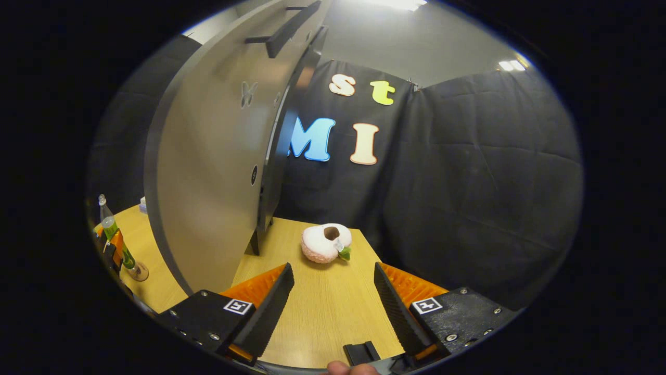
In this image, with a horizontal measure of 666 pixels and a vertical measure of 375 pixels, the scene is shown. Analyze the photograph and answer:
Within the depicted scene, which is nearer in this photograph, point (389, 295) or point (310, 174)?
point (389, 295)

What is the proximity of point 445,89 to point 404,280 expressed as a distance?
121.9 centimetres

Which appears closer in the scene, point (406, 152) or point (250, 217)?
point (250, 217)

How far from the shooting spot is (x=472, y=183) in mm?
557

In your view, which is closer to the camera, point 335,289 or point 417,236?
point 335,289

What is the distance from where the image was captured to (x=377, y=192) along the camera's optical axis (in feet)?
3.359

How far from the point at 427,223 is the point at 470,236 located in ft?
0.838

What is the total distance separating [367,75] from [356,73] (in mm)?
94

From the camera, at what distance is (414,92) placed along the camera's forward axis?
94.2cm

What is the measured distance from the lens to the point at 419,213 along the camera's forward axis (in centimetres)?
80.8

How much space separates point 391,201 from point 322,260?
0.649 metres

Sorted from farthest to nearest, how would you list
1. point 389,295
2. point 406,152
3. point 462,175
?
point 406,152, point 462,175, point 389,295

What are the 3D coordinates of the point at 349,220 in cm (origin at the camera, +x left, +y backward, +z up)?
(-9.9, -100.5, -20.3)

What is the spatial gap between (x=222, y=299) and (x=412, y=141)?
110.5 cm

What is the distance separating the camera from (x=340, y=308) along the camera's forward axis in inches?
13.14

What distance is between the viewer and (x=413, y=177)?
875 mm

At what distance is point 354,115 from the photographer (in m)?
0.945

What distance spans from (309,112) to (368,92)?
1.576 ft

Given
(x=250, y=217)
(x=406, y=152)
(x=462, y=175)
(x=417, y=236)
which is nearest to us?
(x=250, y=217)

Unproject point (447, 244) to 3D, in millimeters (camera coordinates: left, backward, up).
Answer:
(-545, -624, -288)

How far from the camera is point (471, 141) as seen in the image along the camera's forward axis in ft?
1.860

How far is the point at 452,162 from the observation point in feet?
2.206

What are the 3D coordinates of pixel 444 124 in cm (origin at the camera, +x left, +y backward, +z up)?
(-63.1, -72.3, 43.1)
